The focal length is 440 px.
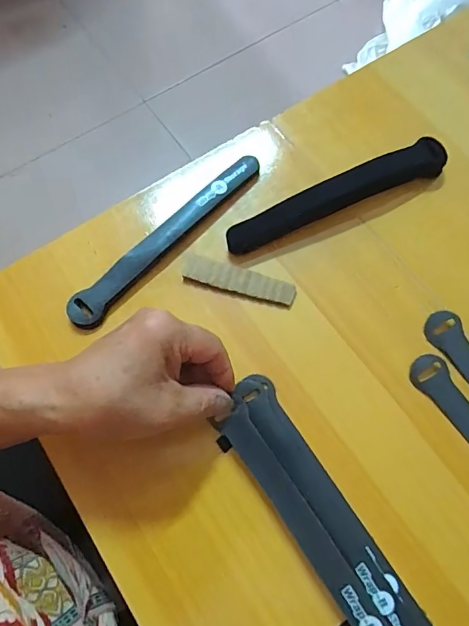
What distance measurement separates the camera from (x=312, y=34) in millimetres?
1231

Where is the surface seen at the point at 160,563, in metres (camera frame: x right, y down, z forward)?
(-0.047, 0.158, 0.277)

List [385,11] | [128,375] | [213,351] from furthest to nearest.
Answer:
[385,11], [213,351], [128,375]

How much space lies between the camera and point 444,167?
1.235ft

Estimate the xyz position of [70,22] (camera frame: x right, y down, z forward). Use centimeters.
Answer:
(-49.2, -87.2, 131.5)

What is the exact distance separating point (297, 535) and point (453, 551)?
3.97 inches

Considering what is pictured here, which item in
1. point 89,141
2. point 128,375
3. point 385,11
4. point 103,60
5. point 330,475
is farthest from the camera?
point 103,60

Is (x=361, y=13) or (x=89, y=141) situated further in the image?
(x=361, y=13)

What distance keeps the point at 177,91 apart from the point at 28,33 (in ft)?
1.715

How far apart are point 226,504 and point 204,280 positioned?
16.0 centimetres

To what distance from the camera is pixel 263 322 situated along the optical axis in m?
0.334

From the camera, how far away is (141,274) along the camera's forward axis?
33.9cm

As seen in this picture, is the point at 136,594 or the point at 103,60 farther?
the point at 103,60

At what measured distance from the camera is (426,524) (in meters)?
0.290

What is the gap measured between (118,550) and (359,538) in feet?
0.505

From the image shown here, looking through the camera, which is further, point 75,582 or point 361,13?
point 361,13

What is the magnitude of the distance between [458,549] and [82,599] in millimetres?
254

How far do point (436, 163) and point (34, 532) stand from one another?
42.0 cm

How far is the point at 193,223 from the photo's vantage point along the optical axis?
0.354 m

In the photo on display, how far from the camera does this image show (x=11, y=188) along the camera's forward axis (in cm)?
103.2

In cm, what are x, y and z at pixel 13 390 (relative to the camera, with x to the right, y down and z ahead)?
(-12.2, 4.3, 24.2)

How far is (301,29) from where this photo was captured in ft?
4.010

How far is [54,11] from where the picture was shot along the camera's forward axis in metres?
1.353
